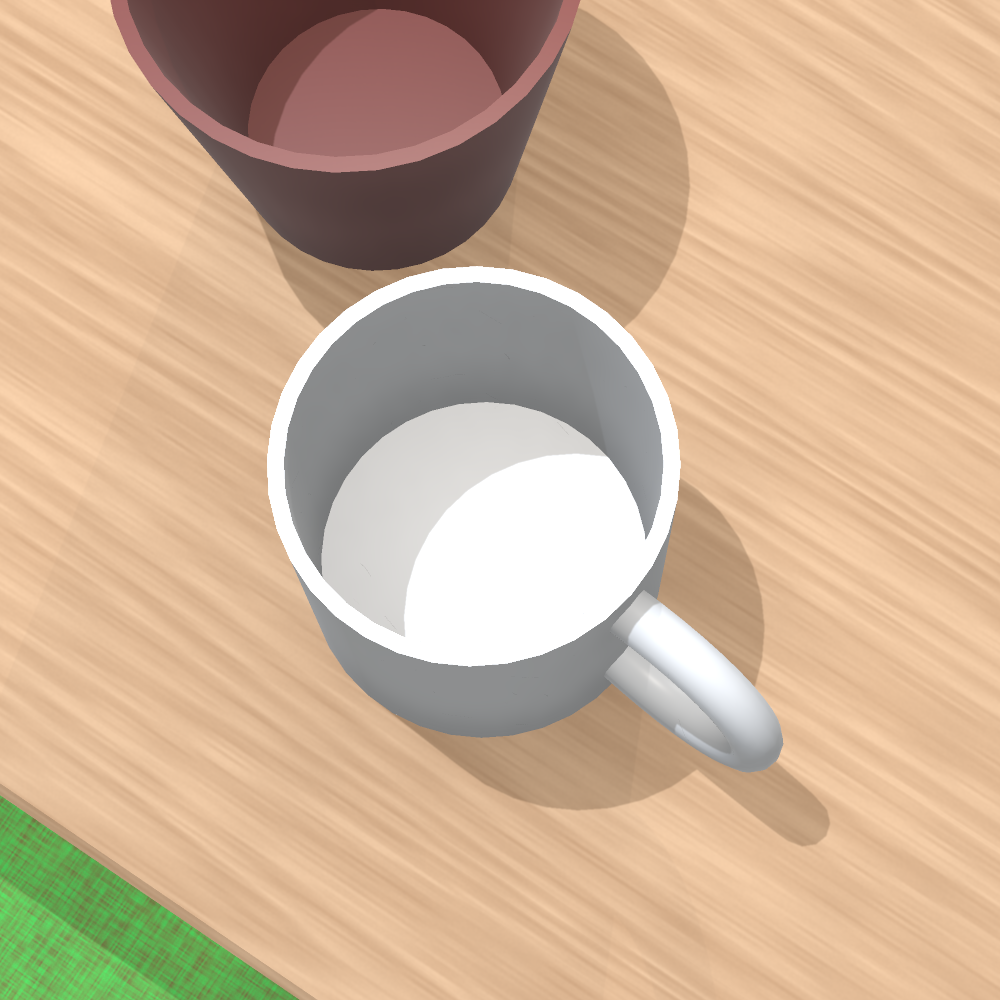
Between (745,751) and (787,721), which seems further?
(787,721)

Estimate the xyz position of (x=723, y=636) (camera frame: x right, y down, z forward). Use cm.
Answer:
(4.6, 2.8, 52.6)

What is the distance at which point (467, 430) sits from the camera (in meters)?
0.533

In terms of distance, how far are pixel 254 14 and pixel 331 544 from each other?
4.45 inches

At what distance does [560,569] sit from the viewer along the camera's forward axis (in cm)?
52.6

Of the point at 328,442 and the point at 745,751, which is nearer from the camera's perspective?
the point at 745,751

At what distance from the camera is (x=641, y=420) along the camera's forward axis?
18.70 inches

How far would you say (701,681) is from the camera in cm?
45.2

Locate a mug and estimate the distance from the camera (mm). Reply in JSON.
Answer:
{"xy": [497, 514], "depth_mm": 529}

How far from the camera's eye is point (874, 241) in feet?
1.792

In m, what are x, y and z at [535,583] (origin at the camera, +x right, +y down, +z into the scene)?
(0.007, 0.017, 0.525)

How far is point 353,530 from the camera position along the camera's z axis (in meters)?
0.529

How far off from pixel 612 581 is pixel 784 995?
9.0 centimetres

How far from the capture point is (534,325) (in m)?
0.478

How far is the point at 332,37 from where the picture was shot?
556mm

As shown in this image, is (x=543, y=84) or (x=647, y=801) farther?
(x=647, y=801)

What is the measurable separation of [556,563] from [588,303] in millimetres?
83

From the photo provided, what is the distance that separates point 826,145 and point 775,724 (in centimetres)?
14.9
